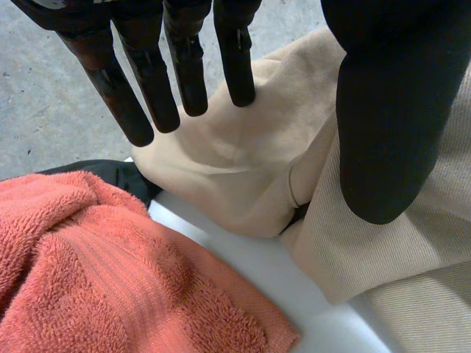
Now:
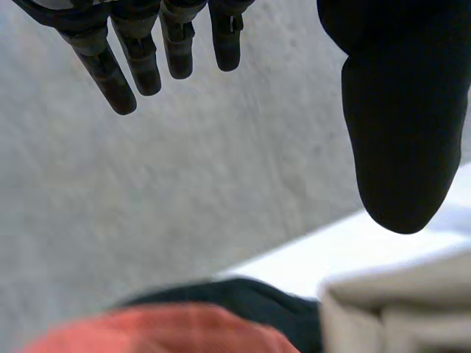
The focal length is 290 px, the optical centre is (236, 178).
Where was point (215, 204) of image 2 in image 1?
[66, 112]
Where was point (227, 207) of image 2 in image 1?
[81, 114]
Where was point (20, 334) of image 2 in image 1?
out of view
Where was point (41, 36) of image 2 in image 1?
out of view
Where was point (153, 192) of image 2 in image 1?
out of view
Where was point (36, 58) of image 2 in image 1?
out of view
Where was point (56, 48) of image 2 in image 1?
out of view
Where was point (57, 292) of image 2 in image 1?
out of view
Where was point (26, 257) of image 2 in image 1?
out of view
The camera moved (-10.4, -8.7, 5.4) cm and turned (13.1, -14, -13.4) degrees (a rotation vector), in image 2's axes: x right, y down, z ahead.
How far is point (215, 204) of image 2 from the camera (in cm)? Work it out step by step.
Same point in image 1: (66, 112)
Lens distortion: small
Without the rotation = (66, 112) rotated by (-13.1, 14, 13.4) degrees = (164, 157)
Disparity in x = 164 - 215 = -51 px
Pixels from centre = 164 - 236 = -72 px
Depth = (focal length * move right - pixels from centre * move ahead) / disparity = (290 * (-10.4) - (-72) * 5.4) / (-51) = (-3016 - (-388.8)) / (-51) = -2627.2 / (-51) = 51.5 cm
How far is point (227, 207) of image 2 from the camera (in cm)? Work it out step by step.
Same point in image 1: (81, 114)
Lens distortion: small
Without the rotation = (81, 114) rotated by (-13.1, 14, 13.4) degrees = (175, 161)
Disparity in x = 175 - 227 = -52 px
Pixels from centre = 175 - 236 = -61 px
Depth = (focal length * move right - pixels from centre * move ahead) / disparity = (290 * (-10.4) - (-61) * 5.4) / (-52) = (-3016 - (-329.4)) / (-52) = -2686.6 / (-52) = 51.7 cm
